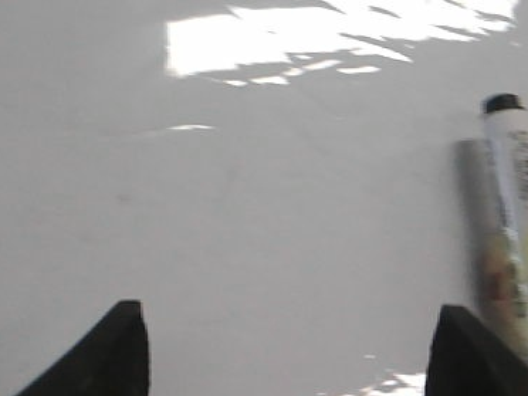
- Is the marker near column 525, row 244 leftward or rightward of the gripper?
= right
- How much more must the gripper move forward for its fingers to be level with the marker near column 525, row 244 (cm)? Number only.
= 13.0
